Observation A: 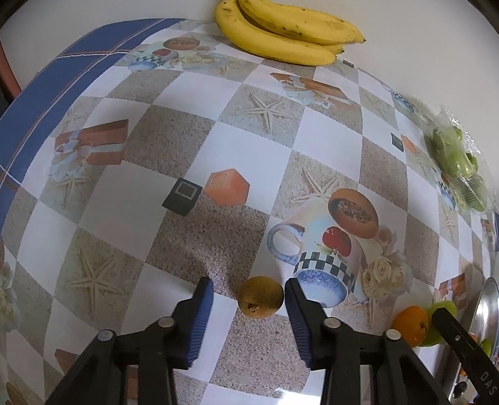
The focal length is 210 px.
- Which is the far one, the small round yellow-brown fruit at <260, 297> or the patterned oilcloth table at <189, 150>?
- the patterned oilcloth table
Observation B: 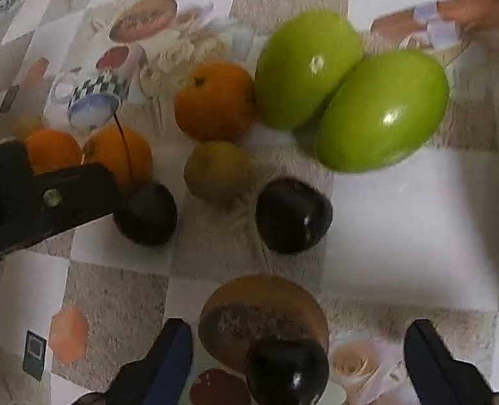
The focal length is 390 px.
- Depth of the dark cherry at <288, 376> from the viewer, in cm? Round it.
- ~12 centimetres
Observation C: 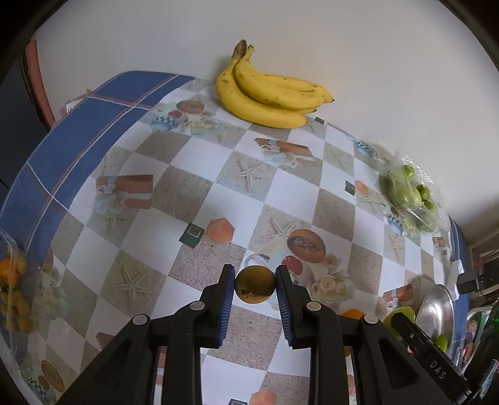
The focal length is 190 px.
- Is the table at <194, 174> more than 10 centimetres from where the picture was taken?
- yes
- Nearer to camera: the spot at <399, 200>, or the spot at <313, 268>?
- the spot at <313, 268>
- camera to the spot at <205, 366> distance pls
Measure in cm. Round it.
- ~15 centimetres
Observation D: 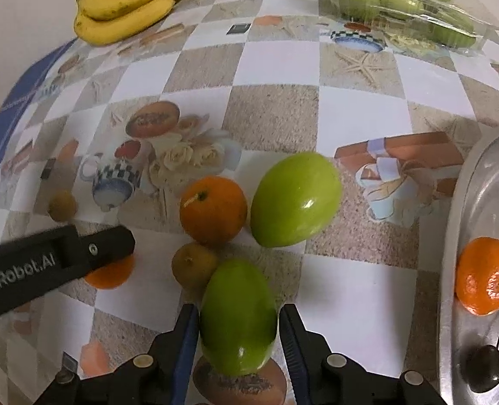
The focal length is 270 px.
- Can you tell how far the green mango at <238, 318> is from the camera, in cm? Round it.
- ~10 centimetres
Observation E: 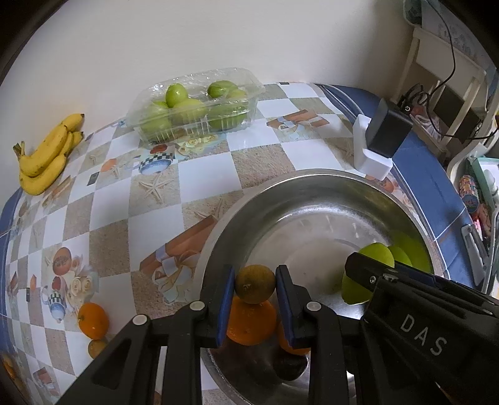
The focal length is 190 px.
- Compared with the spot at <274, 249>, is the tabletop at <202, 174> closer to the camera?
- no
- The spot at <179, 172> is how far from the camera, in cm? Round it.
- ~21 centimetres
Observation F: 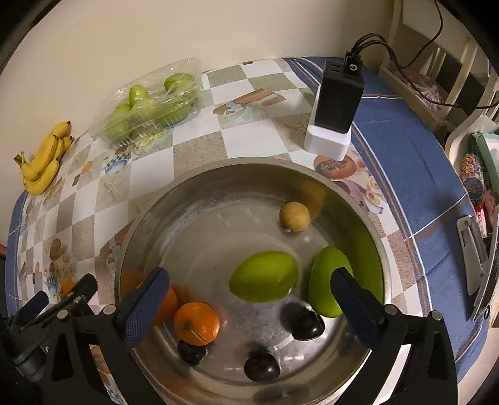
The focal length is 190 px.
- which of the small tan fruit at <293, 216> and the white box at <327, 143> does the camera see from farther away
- the white box
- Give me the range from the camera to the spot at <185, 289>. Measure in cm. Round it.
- ~16 centimetres
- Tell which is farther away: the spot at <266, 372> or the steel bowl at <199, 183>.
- the steel bowl at <199, 183>
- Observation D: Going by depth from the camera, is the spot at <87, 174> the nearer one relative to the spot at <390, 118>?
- no
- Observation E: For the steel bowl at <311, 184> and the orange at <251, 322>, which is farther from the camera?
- the steel bowl
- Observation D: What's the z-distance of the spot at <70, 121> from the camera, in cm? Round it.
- ~24 centimetres
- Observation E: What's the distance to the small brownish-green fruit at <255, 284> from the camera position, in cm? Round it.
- ~11 centimetres
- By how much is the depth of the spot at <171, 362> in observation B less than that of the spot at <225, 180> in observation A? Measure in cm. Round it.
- 6 centimetres
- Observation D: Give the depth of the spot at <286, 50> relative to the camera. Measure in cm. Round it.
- ~20 centimetres
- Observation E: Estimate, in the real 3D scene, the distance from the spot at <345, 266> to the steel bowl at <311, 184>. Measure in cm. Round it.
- ~9 centimetres
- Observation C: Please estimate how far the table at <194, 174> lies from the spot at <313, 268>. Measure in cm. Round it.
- ~19 centimetres
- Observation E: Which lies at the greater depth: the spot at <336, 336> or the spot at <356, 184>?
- the spot at <356, 184>
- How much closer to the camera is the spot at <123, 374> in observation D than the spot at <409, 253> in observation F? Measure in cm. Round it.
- 9 centimetres
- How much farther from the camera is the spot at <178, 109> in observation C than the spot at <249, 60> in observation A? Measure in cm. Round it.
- 6 centimetres
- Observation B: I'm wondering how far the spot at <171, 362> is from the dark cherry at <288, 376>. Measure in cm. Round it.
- ~4 centimetres
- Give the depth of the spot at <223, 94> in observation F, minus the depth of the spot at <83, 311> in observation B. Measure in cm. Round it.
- 8 centimetres
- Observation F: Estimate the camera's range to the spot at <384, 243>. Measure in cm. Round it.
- ~15 centimetres
